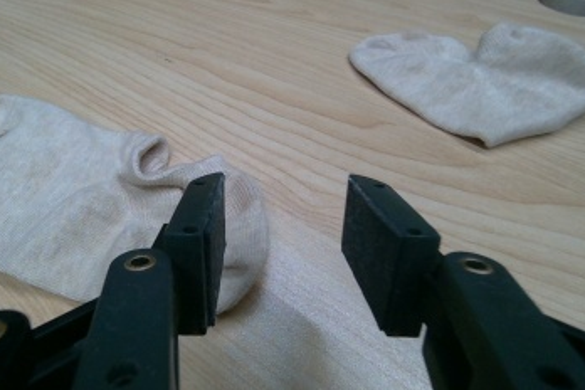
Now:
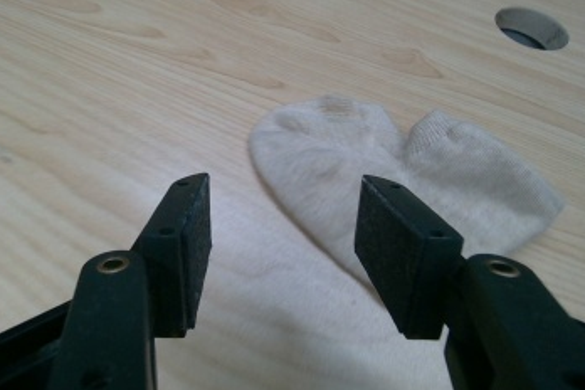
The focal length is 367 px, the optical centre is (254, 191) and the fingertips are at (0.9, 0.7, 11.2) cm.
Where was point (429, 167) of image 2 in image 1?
[499, 59]
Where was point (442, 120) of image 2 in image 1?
[506, 26]
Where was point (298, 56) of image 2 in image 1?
[378, 13]
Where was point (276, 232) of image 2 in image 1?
[377, 105]
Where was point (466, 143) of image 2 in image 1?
[528, 38]
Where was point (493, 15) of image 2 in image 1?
out of view
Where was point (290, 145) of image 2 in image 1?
[383, 54]
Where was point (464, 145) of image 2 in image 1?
[526, 39]
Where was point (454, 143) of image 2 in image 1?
[518, 40]
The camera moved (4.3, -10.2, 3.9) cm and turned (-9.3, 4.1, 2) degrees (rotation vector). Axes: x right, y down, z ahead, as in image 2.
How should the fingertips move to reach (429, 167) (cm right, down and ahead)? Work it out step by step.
Match in image 1: (499, 59)
Lens distortion: small
With the camera's turn undone = (499, 59) rotated by (9.3, -4.1, -2) degrees = (474, -14)
Parallax in y = -14 - 167 = -181 px
Pixels from centre = -14 - 191 = -205 px
Depth = (focal length * move down - pixels from centre * move ahead) / parallax = (367 * (-10.2) - (-205) * 3.9) / (-181) = (-3743.4 - (-799.5)) / (-181) = -2943.9 / (-181) = 16.3 cm
Right of the camera = (x - centre x) * depth / focal length = (429 - 254) * 16.3 / 367 = 7.8 cm
Down from the camera = (y - centre y) * depth / focal length = (167 - 191) * 16.3 / 367 = -1.1 cm
Offset = (right, down, depth) - fingertips = (7.8, -1.1, 16.3) - (0.9, 0.7, 11.2) = (6.9, -1.8, 5.1) cm
Between the fingers? no
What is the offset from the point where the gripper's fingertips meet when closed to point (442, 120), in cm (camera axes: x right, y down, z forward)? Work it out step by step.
Match in image 1: (506, 26)
Lens distortion: small
With the camera's turn undone = (506, 26) rotated by (9.3, -4.1, -2) degrees = (483, -51)
Parallax in y = -51 - 120 = -171 px
Pixels from centre = -51 - 191 = -242 px
Depth = (focal length * move down - pixels from centre * move ahead) / parallax = (367 * (-10.2) - (-242) * 3.9) / (-171) = (-3743.4 - (-943.8)) / (-171) = -2799.6 / (-171) = 16.4 cm
Right of the camera = (x - centre x) * depth / focal length = (442 - 254) * 16.4 / 367 = 8.4 cm
Down from the camera = (y - centre y) * depth / focal length = (120 - 191) * 16.4 / 367 = -3.2 cm
Offset = (right, down, depth) - fingertips = (8.4, -3.2, 16.4) - (0.9, 0.7, 11.2) = (7.5, -3.9, 5.2) cm
Between the fingers? no
